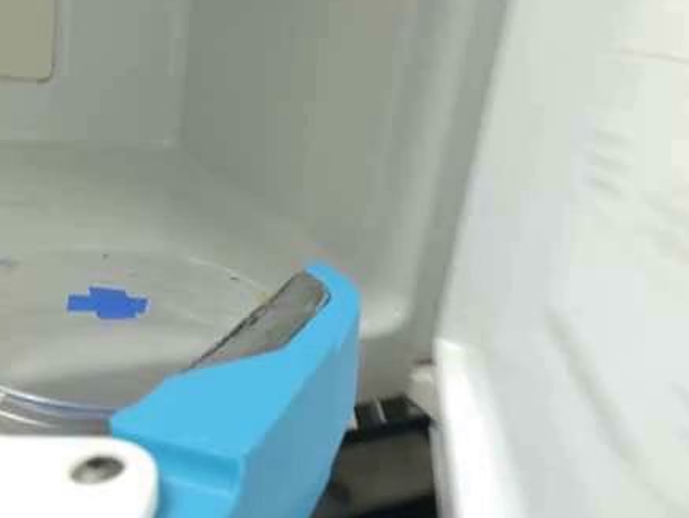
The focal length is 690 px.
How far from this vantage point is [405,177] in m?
0.279

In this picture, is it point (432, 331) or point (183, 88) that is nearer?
point (432, 331)

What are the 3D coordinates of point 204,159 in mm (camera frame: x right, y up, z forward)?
(-92, 65, 447)

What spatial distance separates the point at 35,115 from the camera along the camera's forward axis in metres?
0.436

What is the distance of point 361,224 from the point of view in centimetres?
30.8

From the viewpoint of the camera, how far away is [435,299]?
0.939 ft

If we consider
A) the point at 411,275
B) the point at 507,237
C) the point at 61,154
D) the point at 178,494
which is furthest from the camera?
the point at 61,154

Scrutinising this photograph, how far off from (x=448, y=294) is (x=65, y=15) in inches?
12.32

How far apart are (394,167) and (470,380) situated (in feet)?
0.318

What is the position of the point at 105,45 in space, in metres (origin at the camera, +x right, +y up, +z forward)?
(-0.155, 0.139, 0.439)

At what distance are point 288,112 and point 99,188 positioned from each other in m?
0.122

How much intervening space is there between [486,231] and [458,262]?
0.028 m

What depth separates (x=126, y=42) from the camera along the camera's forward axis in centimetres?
44.5

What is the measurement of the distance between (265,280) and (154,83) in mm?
220

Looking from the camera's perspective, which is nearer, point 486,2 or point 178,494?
point 178,494

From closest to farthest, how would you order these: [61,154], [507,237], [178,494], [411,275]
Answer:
[178,494] < [507,237] < [411,275] < [61,154]

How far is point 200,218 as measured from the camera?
0.372 m

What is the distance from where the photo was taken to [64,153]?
0.433 metres

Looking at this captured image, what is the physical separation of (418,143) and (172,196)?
18.0 cm

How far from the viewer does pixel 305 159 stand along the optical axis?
0.347 metres

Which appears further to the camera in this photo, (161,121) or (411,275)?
(161,121)

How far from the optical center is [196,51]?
44.7 cm

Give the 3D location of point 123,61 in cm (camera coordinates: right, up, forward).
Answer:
(-14.7, 13.1, 44.8)
